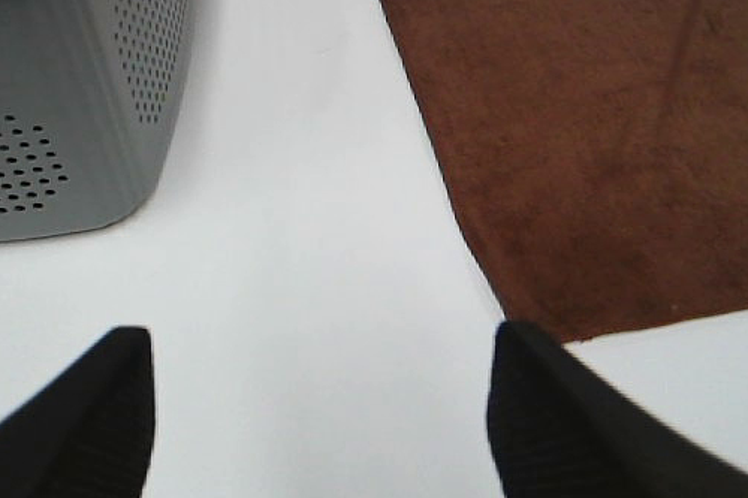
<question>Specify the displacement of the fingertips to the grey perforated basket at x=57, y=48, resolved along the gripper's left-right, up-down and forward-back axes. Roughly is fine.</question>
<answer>Left 12 centimeters, then up 1 centimeter, then forward 25 centimeters.</answer>
